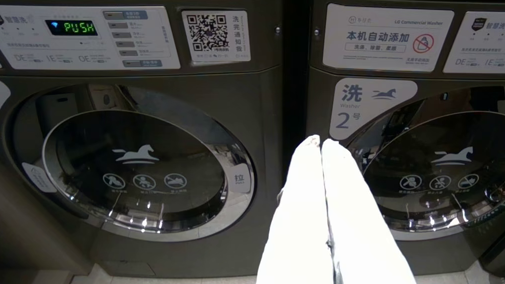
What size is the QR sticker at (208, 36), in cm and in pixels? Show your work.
Real size ≈ 9.7 cm
Edge pixels: (186, 36), (248, 36)
Size in pixels = 248 − 186 = 62 px
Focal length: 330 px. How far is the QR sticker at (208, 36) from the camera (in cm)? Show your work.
Distance = focal length × real size ÷ size in pixels = 330 × 9.7 ÷ 62 = 51.6 cm
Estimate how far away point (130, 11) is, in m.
0.48
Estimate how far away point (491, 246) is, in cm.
115.6
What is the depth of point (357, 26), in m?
0.51
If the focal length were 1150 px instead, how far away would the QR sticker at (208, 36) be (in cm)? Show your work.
Distance = focal length × real size ÷ size in pixels = 1150 × 9.7 ÷ 62 = 179.9 cm
